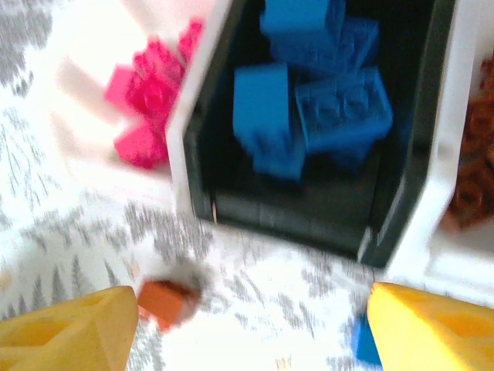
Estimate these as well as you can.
Were the blue lego at (345, 112) moved across to the gripper's other side, would it appear left of the gripper in the image?
a. yes
b. no
Answer: a
A gripper heading camera-right to come level with the blue lego at (345, 112) halts here. Which error is this, overshot or stopped short?
a. stopped short
b. overshot
Answer: a
Suppose the planner mirrors the frame horizontally. Which side, left or right, holds the white container at (98, 36)?
a. left
b. right
Answer: b
